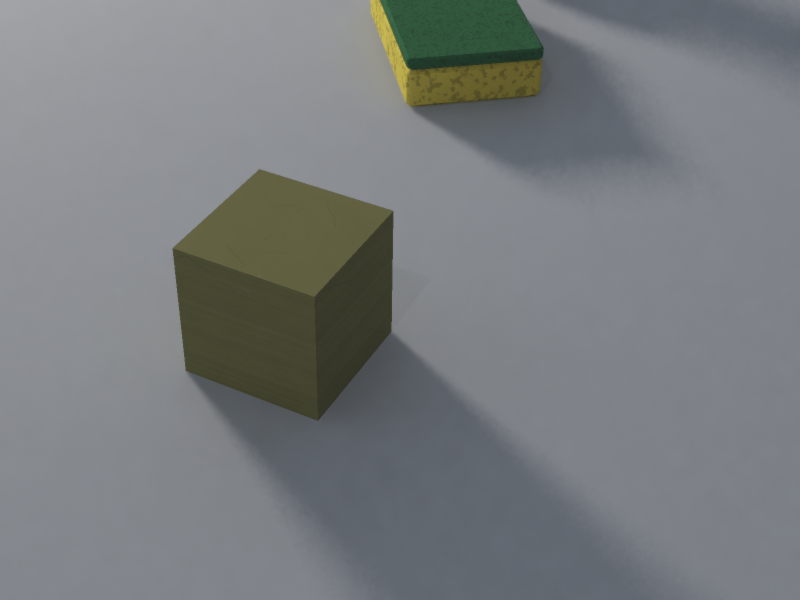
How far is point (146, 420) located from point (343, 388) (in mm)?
68

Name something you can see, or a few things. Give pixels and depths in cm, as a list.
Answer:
- cube (285, 291): 43.9 cm

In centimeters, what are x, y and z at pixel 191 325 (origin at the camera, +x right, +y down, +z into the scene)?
(-7.2, 0.9, 47.1)

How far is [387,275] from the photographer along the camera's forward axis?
0.485 m

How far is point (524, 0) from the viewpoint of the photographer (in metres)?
0.718

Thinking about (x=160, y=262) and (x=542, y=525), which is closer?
(x=542, y=525)

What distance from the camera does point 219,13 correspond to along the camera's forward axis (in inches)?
27.59

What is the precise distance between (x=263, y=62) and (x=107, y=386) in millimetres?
235

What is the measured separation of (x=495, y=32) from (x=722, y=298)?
0.184m

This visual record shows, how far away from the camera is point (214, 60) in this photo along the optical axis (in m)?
0.662

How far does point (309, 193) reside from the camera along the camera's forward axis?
479 millimetres

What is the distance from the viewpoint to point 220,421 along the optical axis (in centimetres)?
46.7

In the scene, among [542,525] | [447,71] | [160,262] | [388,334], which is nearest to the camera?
[542,525]

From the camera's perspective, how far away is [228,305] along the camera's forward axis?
45.6cm

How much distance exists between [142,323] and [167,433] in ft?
0.197

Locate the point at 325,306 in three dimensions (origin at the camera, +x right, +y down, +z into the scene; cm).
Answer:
(-2.4, 0.2, 44.4)

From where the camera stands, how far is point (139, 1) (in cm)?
71.0

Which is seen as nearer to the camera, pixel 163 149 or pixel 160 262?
pixel 160 262
